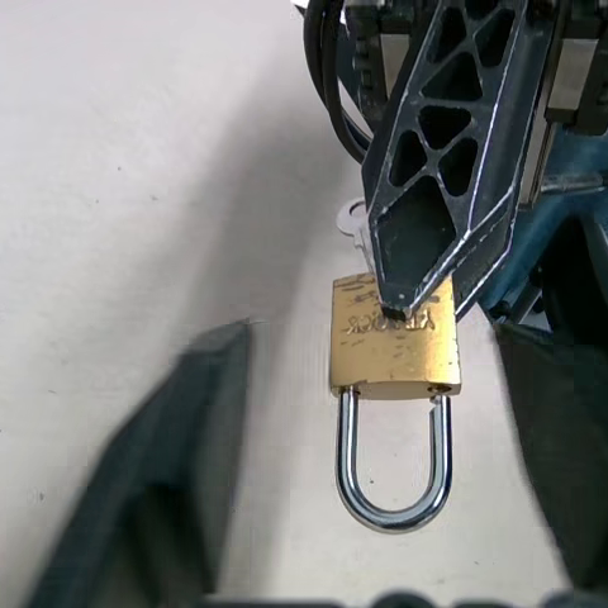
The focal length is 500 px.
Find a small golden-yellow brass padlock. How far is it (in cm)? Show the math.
Location: (385, 357)
Edges: (332, 336), (456, 336)
Size in pixels = 456 − 332 = 124 px
Physical size ≈ 2.3 cm
Distance from the camera = focal length × physical size / size in pixels = 500 × 2.3 / 124 = 9.3 cm
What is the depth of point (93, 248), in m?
0.19
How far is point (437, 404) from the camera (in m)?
0.09
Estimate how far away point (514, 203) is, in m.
0.09
